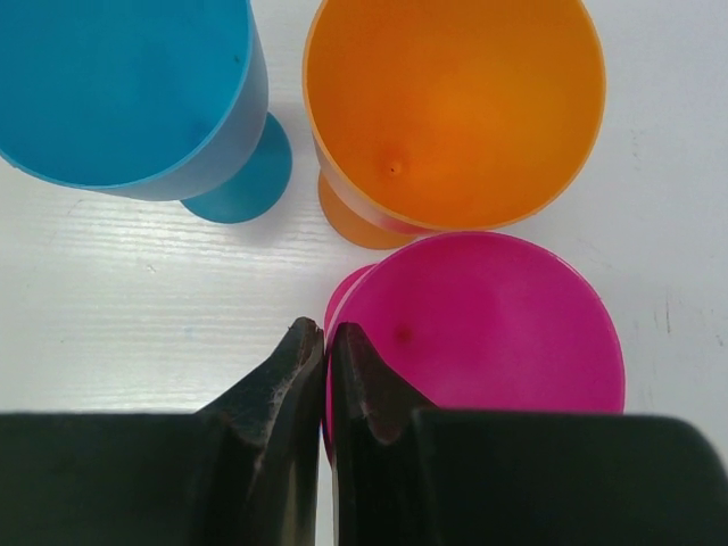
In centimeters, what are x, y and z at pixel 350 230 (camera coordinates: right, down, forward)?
(-0.8, -2.6, 29.6)

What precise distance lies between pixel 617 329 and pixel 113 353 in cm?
30.9

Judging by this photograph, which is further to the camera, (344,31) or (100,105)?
(100,105)

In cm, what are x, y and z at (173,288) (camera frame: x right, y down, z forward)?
(-11.5, 0.9, 28.8)

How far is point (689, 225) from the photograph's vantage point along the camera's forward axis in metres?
0.317

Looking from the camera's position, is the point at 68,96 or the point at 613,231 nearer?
the point at 68,96

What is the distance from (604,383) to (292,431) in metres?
0.098

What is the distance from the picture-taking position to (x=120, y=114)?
18.6 centimetres

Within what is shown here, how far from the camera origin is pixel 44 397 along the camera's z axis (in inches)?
11.06

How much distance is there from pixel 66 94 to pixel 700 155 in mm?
349

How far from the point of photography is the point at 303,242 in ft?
0.967

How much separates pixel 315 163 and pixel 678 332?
25.0 cm

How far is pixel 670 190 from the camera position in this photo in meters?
0.316

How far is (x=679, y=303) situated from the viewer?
31.7 centimetres

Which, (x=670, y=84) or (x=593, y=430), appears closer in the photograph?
(x=593, y=430)

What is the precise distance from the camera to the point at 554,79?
152 mm

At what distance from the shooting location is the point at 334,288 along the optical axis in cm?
29.7

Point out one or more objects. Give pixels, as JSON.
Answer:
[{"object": "pink wine glass", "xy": [494, 320]}, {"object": "orange glass", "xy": [454, 108]}]
